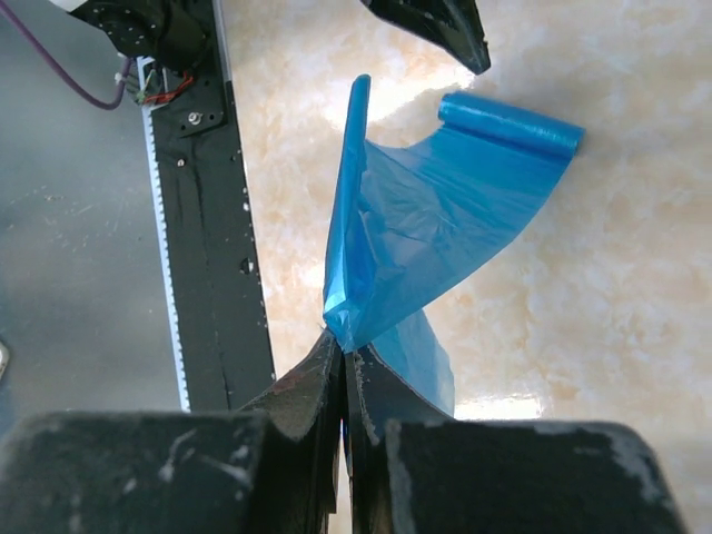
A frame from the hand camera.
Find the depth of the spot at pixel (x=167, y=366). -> 20.1 inches
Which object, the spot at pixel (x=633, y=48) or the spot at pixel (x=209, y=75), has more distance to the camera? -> the spot at pixel (x=209, y=75)
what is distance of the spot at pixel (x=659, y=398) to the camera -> 13.6 inches
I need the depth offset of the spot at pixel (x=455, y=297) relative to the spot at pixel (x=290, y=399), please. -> 12.6 inches
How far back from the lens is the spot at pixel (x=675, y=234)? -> 13.5 inches
